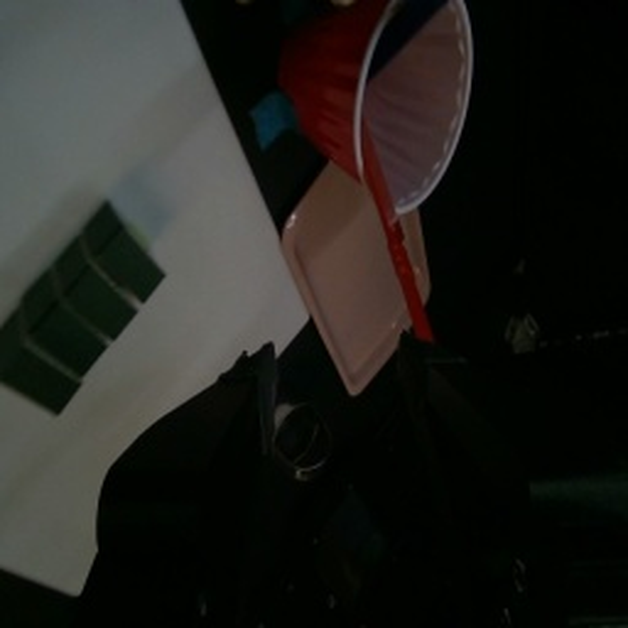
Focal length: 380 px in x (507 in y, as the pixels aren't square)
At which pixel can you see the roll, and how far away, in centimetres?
(74, 307), 21 cm
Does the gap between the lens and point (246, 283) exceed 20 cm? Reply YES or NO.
YES
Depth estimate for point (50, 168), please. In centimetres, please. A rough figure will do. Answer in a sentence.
Seen from the camera, point (50, 168) lies at a depth of 21 cm.
